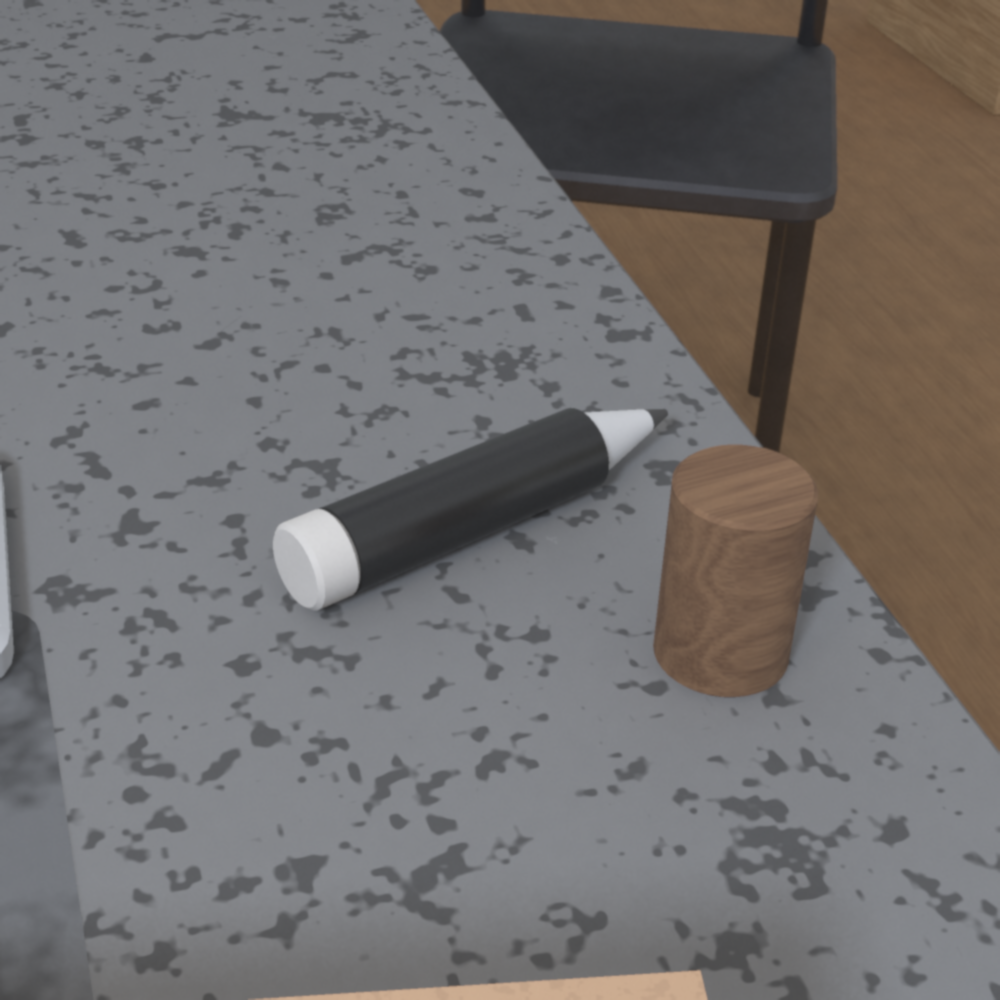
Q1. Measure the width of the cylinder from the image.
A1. 0.025 m

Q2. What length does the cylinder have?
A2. 0.047 m

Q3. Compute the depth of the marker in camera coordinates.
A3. 0.333 m

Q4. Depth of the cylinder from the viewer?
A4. 0.294 m

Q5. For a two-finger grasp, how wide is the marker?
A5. 0.018 m

